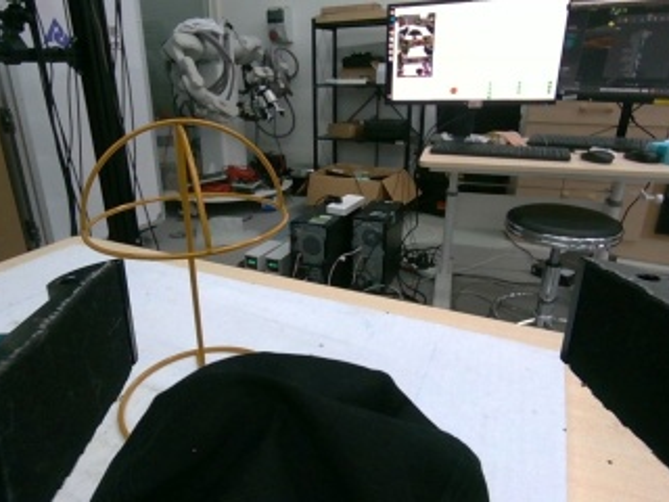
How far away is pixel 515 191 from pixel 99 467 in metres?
2.522

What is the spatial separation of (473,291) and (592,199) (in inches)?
33.07

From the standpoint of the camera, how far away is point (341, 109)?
349.8cm

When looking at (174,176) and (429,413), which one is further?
(174,176)

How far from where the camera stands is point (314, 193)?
297.0cm

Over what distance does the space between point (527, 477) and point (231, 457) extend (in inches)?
10.39

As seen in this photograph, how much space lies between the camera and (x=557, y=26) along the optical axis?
1570mm

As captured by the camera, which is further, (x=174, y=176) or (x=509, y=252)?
(x=174, y=176)

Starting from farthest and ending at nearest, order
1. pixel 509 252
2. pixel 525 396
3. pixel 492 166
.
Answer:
pixel 509 252 → pixel 492 166 → pixel 525 396

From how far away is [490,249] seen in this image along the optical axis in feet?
8.343

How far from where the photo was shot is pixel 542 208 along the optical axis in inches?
60.49

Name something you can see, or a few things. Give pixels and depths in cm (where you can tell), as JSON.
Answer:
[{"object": "stand", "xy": [189, 222]}, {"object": "black hat", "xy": [295, 434], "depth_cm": 19.0}]

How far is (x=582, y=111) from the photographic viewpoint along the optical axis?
2261 mm

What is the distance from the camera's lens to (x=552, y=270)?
4.998 feet

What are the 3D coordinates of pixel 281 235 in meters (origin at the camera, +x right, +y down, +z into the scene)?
(-0.333, -0.097, 2.783)

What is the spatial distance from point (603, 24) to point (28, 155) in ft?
7.603

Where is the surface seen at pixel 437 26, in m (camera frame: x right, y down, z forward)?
(0.372, -0.817, 1.675)

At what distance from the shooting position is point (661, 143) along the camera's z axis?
57.44 inches
